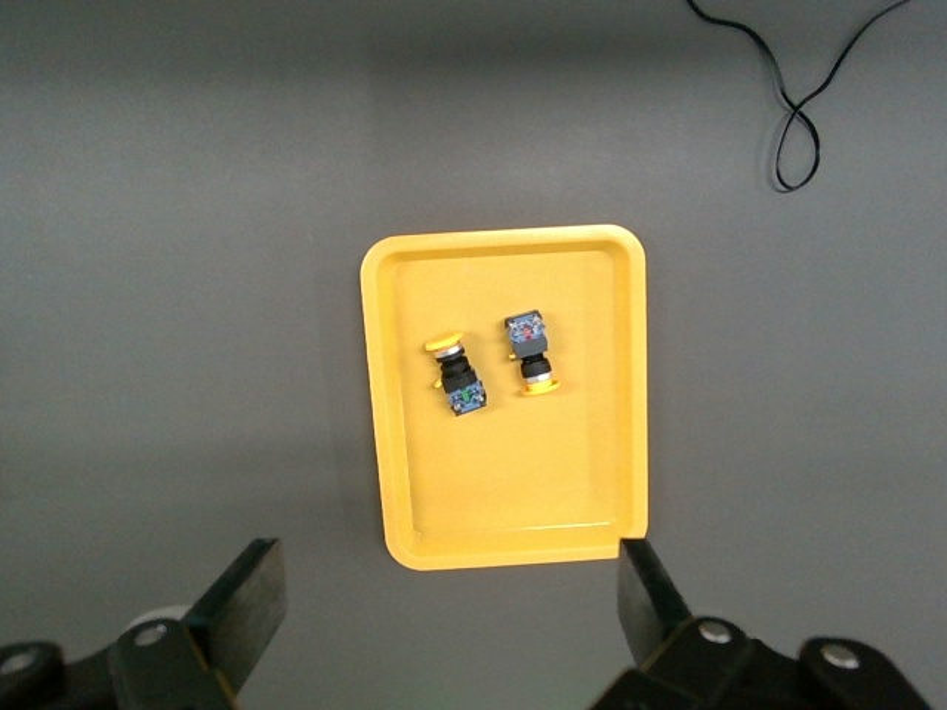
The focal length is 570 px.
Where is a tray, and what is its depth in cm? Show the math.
Location: (524, 479)
Edges: (500, 231), (519, 562)
Size in pixels = √((519 - 500)² + (562 - 231)²) = 332 px
Real size ≈ 33.2 cm
Depth = focal length · real size / size in pixels = 570 · 33.2 / 332 = 57.0 cm
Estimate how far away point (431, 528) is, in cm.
60.3
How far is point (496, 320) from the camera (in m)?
0.566
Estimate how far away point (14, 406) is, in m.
0.579
